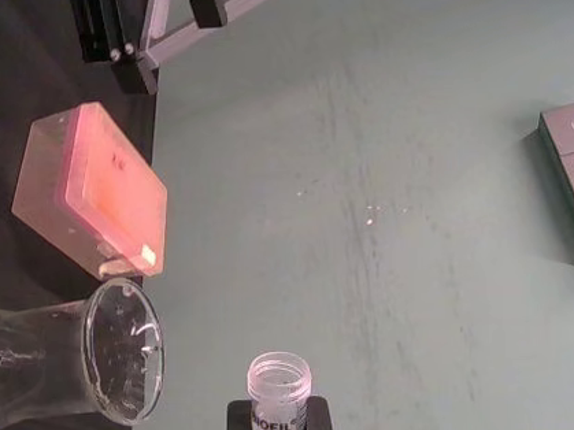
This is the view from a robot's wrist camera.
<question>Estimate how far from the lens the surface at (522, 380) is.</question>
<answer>I'd say 27.4 inches.</answer>
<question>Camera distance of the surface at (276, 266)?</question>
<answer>It's about 34.0 inches away.</answer>
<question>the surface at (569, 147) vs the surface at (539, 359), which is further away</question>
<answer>The surface at (569, 147) sits farther back.</answer>
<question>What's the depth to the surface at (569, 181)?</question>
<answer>About 30.9 inches from the camera.</answer>
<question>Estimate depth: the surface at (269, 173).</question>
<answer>It's 37.6 inches away.</answer>
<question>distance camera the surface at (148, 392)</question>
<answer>Roughly 6.8 inches from the viewpoint.</answer>
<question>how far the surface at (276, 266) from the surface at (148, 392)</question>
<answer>Roughly 27.2 inches.</answer>
